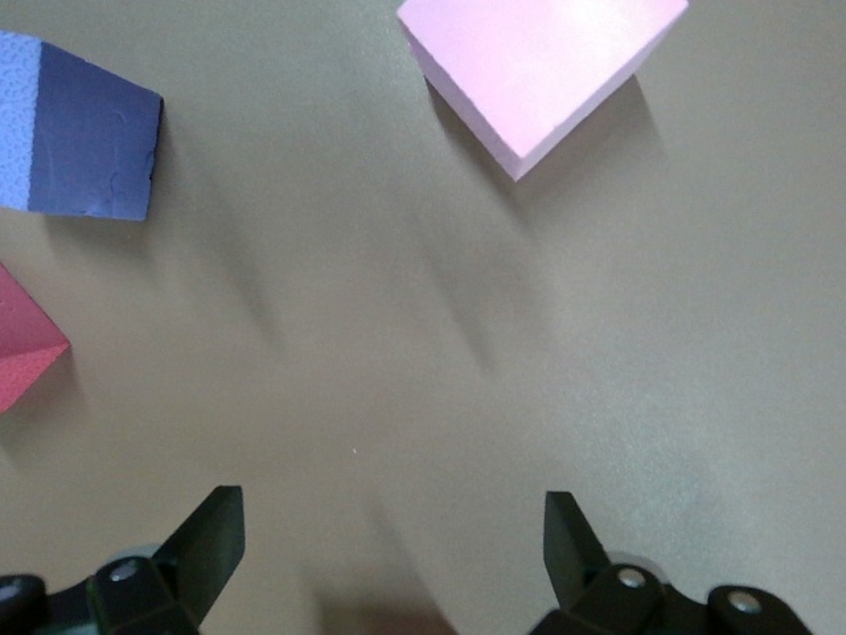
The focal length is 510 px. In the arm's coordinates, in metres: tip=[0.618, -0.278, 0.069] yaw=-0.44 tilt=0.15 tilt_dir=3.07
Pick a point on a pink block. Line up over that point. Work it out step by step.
Pink block: pixel (33, 340)
Where the gripper would land: (427, 434)
Gap right in the picture ≈ -0.187 m
Gap up in the picture ≈ 0.046 m
Picture right, in the arm's axes = (cos(yaw), sin(yaw)) = (cos(-0.44), sin(-0.44)) = (0.905, -0.426)
Picture up, in the arm's axes = (-sin(yaw), cos(yaw)) = (0.426, 0.905)
Move = gap right * picture right + gap up * picture up = -0.187 * (0.905, -0.426) + 0.046 * (0.426, 0.905) = (-0.150, 0.121) m
Goal = tip + move = (0.618, -0.278) + (-0.150, 0.121) = (0.468, -0.157) m
Length of the move = sqrt((-0.150)^2 + 0.121^2) = 0.193 m
Lined up before moving (within 0.02 m)? 0.193 >= 0.02, so no
